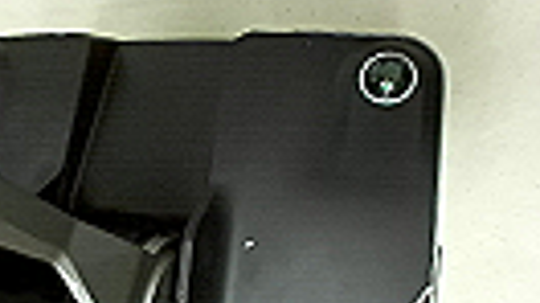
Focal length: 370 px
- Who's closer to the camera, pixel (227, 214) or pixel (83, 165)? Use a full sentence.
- Weighing pixel (227, 214) against pixel (83, 165) for camera distance, the nearer is pixel (227, 214).
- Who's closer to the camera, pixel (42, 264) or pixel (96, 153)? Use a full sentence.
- Weighing pixel (42, 264) against pixel (96, 153) for camera distance, the nearer is pixel (42, 264).
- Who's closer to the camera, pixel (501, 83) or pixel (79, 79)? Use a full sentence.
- Weighing pixel (501, 83) against pixel (79, 79) for camera distance, the nearer is pixel (79, 79).
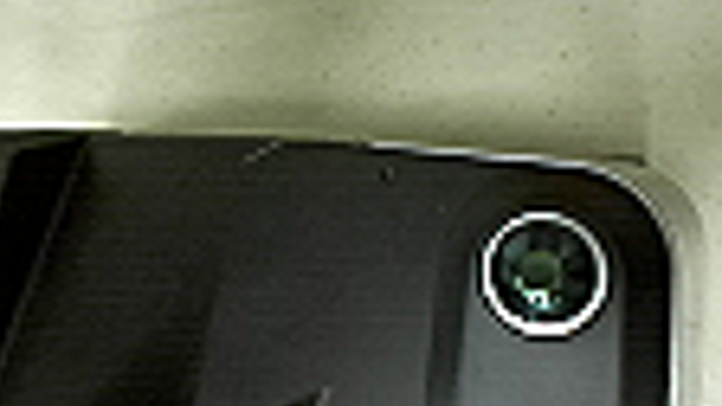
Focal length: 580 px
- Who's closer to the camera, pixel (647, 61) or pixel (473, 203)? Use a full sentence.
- Weighing pixel (647, 61) against pixel (473, 203) for camera distance, the nearer is pixel (473, 203).
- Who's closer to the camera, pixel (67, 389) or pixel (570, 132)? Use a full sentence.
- Weighing pixel (67, 389) against pixel (570, 132) for camera distance, the nearer is pixel (67, 389).
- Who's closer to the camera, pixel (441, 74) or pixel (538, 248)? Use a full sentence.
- Weighing pixel (441, 74) against pixel (538, 248) for camera distance, the nearer is pixel (538, 248).
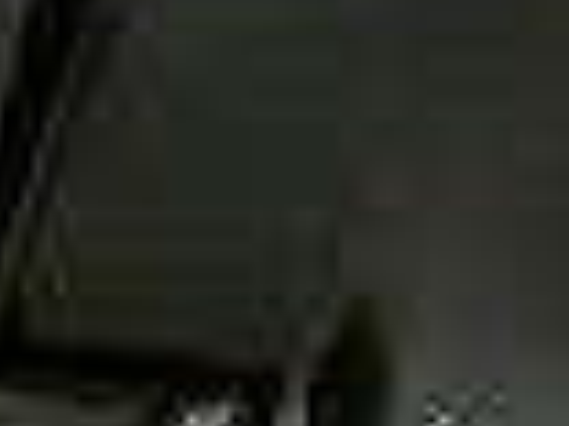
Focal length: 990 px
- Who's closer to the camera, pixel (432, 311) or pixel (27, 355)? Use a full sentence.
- Weighing pixel (432, 311) against pixel (27, 355) for camera distance, the nearer is pixel (432, 311).
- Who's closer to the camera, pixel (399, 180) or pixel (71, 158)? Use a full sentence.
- Weighing pixel (399, 180) against pixel (71, 158) for camera distance, the nearer is pixel (399, 180).
